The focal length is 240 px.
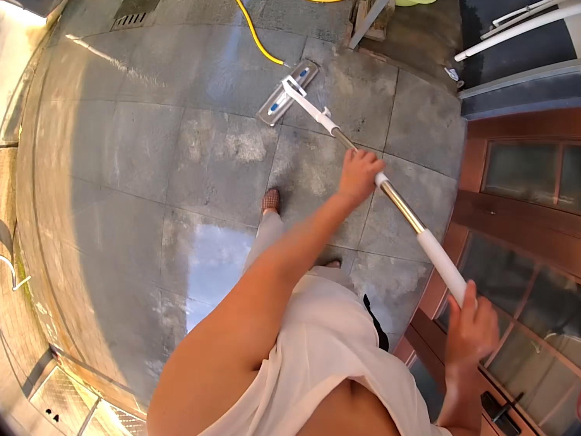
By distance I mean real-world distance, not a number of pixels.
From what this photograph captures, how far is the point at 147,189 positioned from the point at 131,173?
0.165m

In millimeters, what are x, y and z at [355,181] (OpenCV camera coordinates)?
(133, -73, 469)

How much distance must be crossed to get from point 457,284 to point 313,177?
42.00 inches

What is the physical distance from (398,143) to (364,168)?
3.223 feet

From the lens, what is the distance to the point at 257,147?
1256 millimetres

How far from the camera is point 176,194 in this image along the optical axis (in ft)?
4.269

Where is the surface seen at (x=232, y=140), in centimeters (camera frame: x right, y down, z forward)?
(-32.7, -42.4, 124.6)

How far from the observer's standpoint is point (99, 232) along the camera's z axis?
1.302 meters

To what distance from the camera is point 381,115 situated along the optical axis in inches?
48.27

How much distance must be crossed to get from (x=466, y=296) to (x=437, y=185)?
1.293 metres

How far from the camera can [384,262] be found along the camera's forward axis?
140.7 centimetres

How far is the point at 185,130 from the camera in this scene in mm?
1223

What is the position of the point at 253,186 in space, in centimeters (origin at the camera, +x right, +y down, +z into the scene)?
(-20.3, -17.0, 129.3)

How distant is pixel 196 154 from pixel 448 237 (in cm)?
166.9

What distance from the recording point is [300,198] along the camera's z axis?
1.302m

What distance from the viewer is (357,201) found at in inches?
18.55

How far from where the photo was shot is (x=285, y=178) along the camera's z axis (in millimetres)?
1291

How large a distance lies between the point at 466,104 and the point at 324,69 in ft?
3.236
